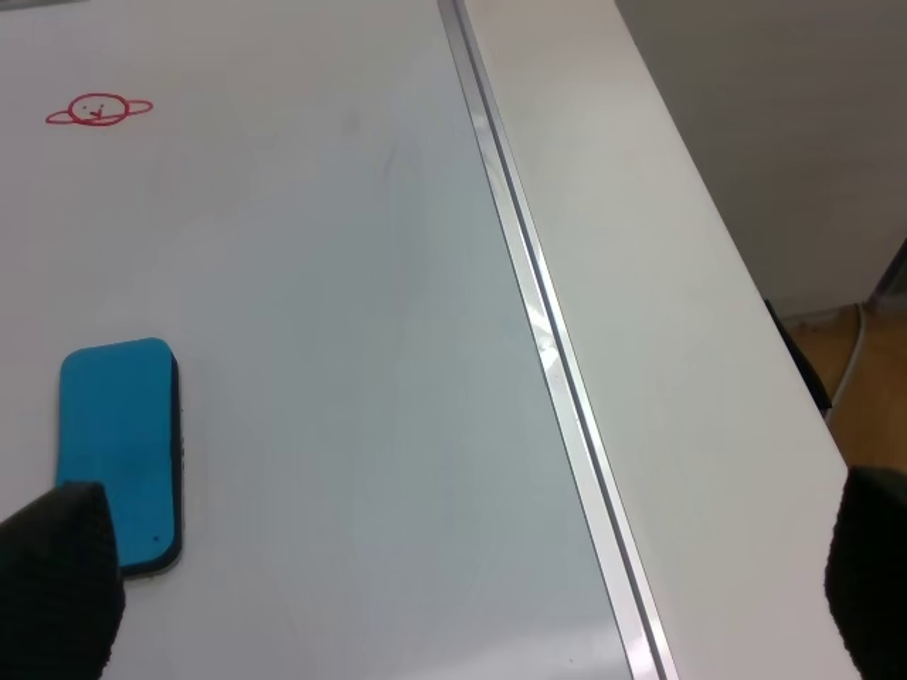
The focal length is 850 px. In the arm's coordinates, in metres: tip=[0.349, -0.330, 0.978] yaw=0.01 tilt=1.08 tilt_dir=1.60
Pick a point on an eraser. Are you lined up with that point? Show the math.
Eraser: at (122, 452)
Going straight down, the gripper lands: below the image
Gap right in the image ≈ -0.166 m
Gap up in the image ≈ 0.165 m
Image right, in the arm's axes = (cos(yaw), sin(yaw)) = (cos(0.01), sin(0.01)) = (1.000, 0.010)
Image up, in the arm's axes = (-sin(yaw), cos(yaw)) = (-0.010, 1.000)
Move = gap right × image right + gap up × image up = -0.166 × (1.000, 0.010) + 0.165 × (-0.010, 1.000) = (-0.168, 0.163) m
Target = tip + move = (0.349, -0.330) + (-0.168, 0.163) = (0.181, -0.167) m
Length of the move = √((-0.168)² + 0.163²) = 0.234 m
Lined up (within 0.02 m)? 0.234 ≥ 0.02, so no
